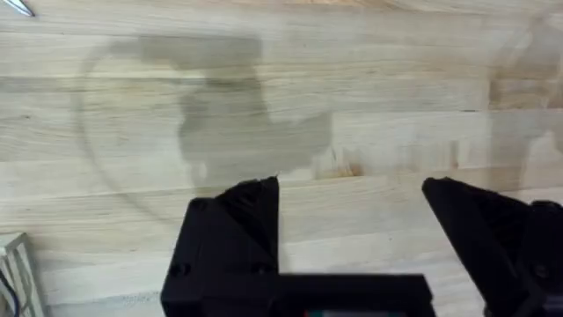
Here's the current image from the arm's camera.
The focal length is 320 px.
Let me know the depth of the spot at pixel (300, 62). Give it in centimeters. 41.8 centimeters, roughly.
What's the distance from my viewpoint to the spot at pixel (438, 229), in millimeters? 523 millimeters, roughly.
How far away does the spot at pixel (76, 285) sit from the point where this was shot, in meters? Looks like 0.411 meters.
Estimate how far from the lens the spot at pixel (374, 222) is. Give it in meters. It's 0.492 meters away.
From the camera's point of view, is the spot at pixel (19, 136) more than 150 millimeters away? Yes
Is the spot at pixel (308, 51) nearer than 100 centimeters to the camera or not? Yes
